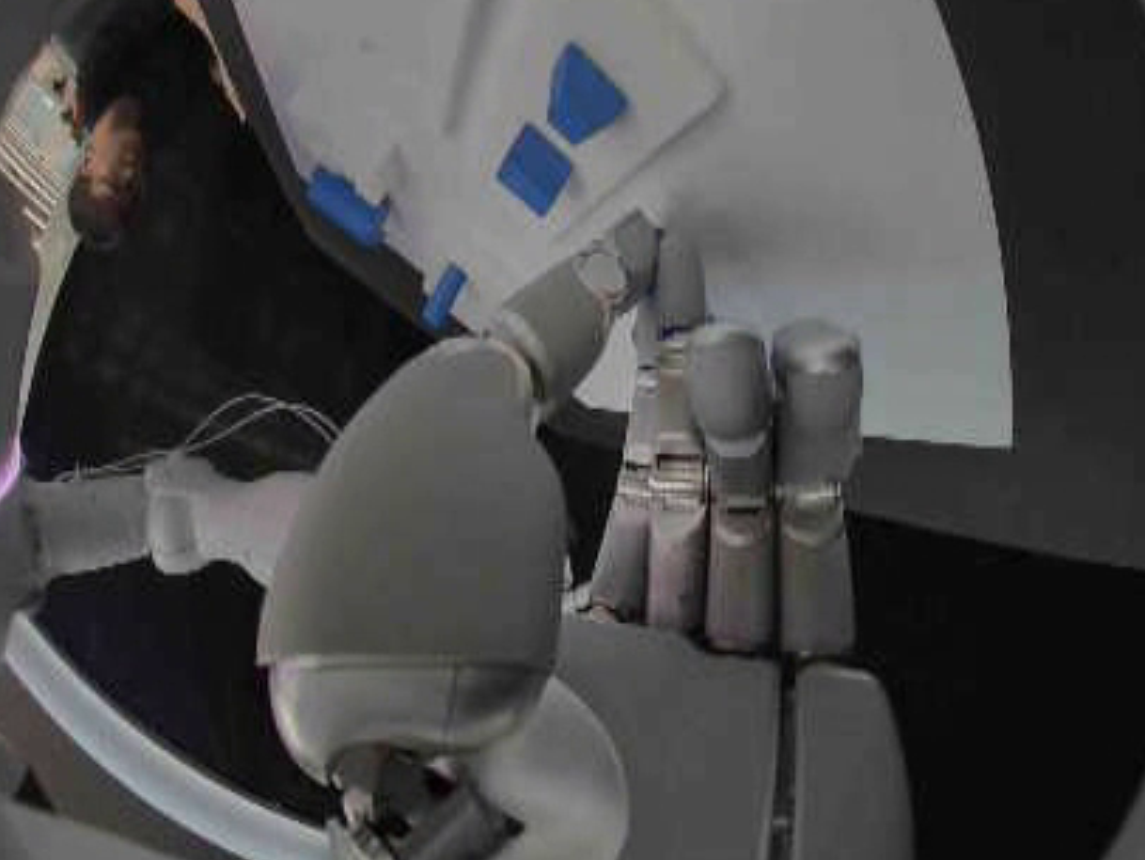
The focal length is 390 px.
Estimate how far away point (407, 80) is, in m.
0.129
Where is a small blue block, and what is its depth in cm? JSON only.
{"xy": [585, 100], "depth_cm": 8.8}
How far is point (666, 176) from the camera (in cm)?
12.0
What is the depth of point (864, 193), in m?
0.083
